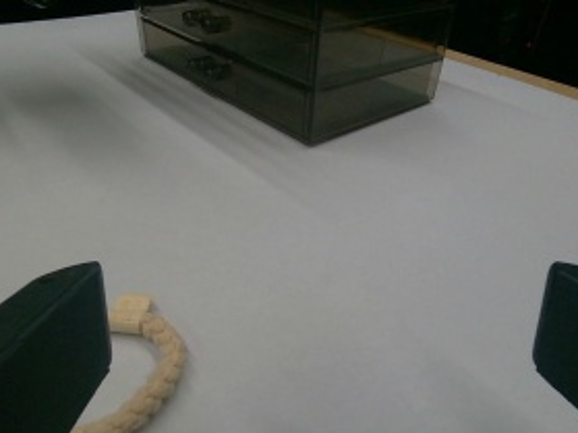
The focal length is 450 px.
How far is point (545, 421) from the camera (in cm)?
14.3
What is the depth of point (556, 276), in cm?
8.8
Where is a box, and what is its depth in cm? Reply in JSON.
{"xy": [328, 65], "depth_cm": 26.3}
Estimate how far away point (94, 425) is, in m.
0.133
